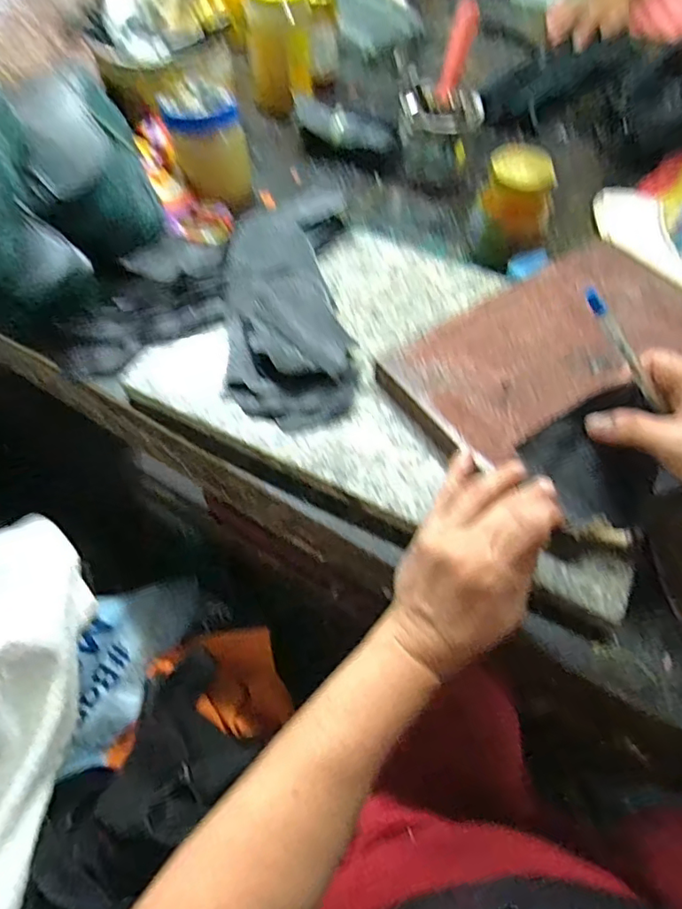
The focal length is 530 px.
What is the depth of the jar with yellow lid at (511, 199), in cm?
50.3
